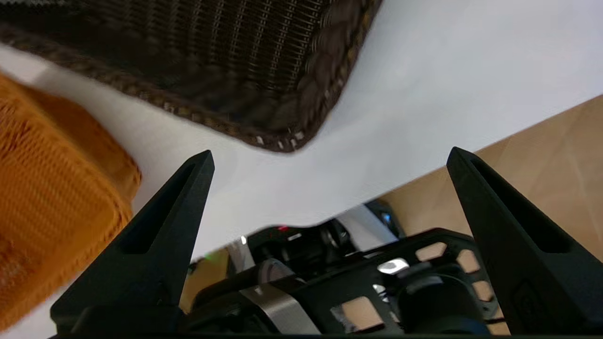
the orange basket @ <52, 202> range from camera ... 40.2 cm
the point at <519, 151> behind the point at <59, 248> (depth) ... 75.6 cm
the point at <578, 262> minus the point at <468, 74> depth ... -23.4 cm
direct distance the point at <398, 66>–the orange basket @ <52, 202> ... 46.5 cm
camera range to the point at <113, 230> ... 31.2 cm
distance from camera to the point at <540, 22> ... 28.7 cm
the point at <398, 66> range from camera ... 31.2 cm
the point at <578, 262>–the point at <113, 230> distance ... 35.7 cm
